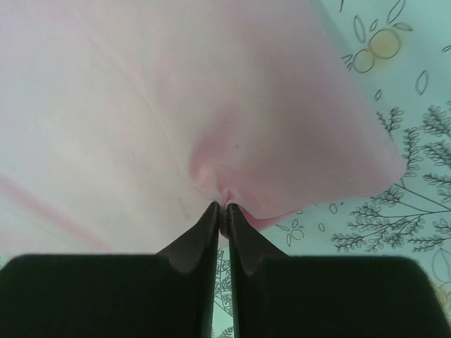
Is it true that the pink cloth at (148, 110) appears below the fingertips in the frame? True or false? false
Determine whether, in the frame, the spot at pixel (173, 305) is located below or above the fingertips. below
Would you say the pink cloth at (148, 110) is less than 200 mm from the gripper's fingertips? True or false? true
